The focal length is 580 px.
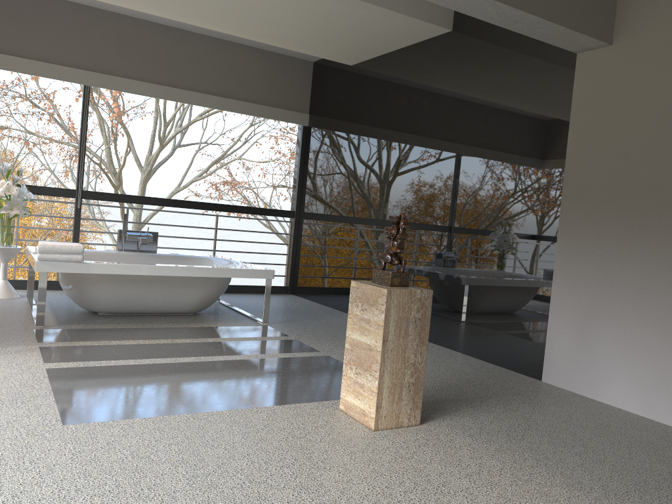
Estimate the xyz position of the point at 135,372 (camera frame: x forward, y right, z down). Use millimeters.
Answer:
(3448, -1188, 748)

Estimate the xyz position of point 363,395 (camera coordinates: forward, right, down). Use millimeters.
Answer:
(2913, 140, 747)

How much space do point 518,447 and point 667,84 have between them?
233 centimetres

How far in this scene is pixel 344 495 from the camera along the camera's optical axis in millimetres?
2140

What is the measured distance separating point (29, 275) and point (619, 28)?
531 cm

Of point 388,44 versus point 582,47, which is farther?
point 388,44

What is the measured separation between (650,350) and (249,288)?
15.8 ft

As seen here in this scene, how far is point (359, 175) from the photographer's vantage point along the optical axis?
6346 mm

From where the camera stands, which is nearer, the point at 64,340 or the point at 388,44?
the point at 64,340

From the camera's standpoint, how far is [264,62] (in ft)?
23.3

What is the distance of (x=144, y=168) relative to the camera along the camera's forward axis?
1893 centimetres

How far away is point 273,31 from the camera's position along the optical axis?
5.68m

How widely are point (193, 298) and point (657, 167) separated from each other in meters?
3.80

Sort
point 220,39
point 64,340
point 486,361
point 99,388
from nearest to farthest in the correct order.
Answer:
1. point 99,388
2. point 64,340
3. point 486,361
4. point 220,39

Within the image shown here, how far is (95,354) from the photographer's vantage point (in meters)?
3.78

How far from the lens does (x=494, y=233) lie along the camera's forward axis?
4.61 meters

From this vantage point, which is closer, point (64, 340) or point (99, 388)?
point (99, 388)

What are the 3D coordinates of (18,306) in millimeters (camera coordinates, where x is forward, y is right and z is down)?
(5097, -2785, 531)

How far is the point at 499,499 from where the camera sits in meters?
2.22

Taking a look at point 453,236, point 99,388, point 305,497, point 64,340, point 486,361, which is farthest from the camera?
point 453,236

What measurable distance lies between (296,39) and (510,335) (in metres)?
3.55

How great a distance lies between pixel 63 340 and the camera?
4.04 metres

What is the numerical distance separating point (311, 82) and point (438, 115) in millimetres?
2665
